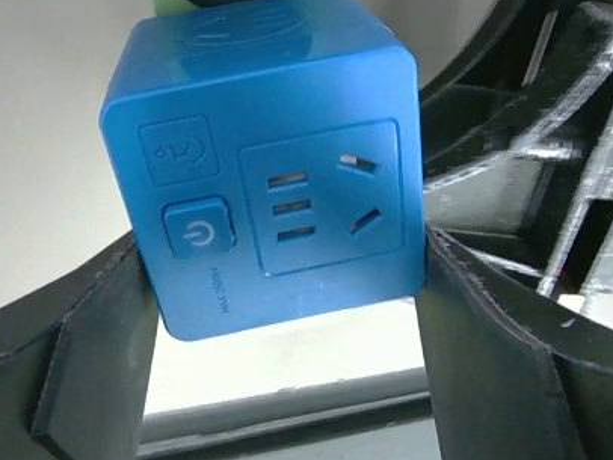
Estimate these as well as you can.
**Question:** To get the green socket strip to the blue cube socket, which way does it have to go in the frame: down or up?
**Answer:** down

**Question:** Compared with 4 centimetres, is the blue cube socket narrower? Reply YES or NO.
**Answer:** NO

